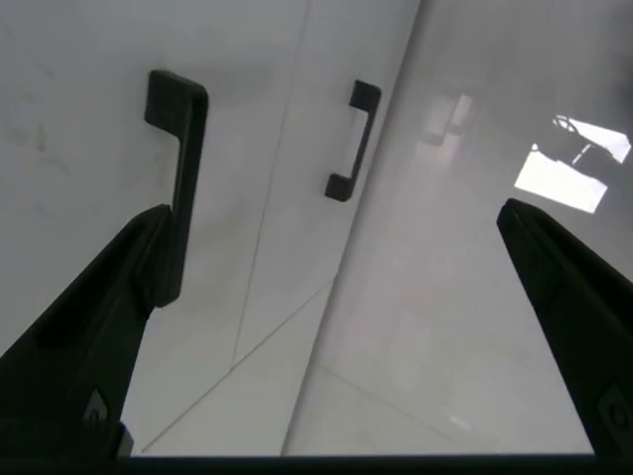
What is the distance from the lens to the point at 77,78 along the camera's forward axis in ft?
0.474

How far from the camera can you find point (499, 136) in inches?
20.05

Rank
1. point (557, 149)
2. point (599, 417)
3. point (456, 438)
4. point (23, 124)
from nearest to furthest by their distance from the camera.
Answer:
point (599, 417) < point (23, 124) < point (557, 149) < point (456, 438)

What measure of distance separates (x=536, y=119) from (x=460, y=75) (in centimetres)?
9.8

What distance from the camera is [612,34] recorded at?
440mm

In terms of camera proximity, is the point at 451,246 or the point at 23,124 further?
the point at 451,246

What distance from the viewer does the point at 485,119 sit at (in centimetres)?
51.0

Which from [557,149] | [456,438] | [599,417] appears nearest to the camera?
[599,417]

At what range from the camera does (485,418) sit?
0.607 metres

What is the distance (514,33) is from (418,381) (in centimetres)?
47.3

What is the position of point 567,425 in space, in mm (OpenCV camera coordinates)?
(323, 243, 557)

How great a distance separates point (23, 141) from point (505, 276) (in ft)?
1.758

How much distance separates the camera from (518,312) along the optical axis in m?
0.550

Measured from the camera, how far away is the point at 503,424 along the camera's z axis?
59.8cm

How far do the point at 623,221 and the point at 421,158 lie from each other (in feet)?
0.759

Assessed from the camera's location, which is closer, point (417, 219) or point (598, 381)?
point (598, 381)

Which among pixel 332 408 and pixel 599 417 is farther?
pixel 332 408

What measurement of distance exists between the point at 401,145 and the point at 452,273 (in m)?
0.182

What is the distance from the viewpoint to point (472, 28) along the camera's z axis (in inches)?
19.39

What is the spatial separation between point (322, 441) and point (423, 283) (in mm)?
360

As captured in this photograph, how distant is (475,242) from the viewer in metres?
0.552

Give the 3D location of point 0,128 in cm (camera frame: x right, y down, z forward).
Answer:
(-8.9, -3.1, 12.0)

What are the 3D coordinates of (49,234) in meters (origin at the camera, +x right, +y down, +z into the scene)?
(-0.092, -0.001, 0.146)
